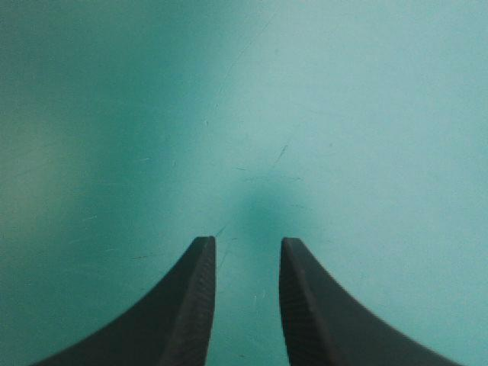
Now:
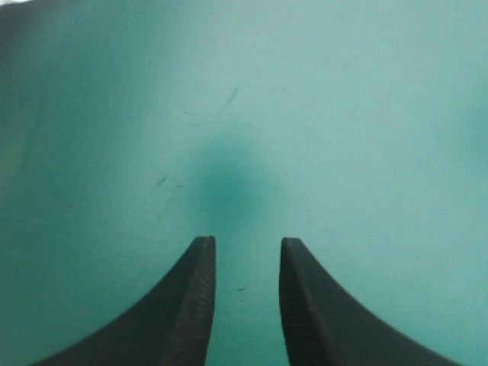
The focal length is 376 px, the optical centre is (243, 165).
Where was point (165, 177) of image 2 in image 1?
[220, 228]
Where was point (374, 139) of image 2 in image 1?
[422, 191]
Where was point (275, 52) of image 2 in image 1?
[322, 111]
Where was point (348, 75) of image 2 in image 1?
[394, 130]
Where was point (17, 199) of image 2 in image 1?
[88, 248]
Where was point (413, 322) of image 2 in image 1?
out of view
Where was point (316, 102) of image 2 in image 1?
[362, 156]
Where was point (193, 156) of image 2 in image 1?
[245, 208]
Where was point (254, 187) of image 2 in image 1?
[304, 238]
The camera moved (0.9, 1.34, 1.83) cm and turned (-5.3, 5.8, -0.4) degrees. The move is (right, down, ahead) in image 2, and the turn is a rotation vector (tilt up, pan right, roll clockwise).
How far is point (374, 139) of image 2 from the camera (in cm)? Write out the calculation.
In image 1: (422, 191)
Lens distortion: small
Without the rotation = (422, 191) rotated by (5.3, -5.8, 0.4) degrees = (377, 157)
Parallax in y = 157 − 139 = 18 px
Pixels from centre = 157 − 165 = -8 px
Depth = (focal length × move down − pixels from centre × move ahead) / parallax = (376 × 1.34 − (-8) × 1.83) / 18 = (503.84 − (-14.64)) / 18 = 518.48 / 18 = 28.8 cm
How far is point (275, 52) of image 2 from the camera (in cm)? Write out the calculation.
In image 1: (322, 111)
Lens distortion: small
Without the rotation = (322, 111) rotated by (5.3, -5.8, 0.4) degrees = (284, 76)
Parallax in y = 76 − 52 = 24 px
Pixels from centre = 76 − 165 = -89 px
Depth = (focal length × move down − pixels from centre × move ahead) / parallax = (376 × 1.34 − (-89) × 1.83) / 24 = (503.84 − (-162.87)) / 24 = 666.71 / 24 = 27.8 cm
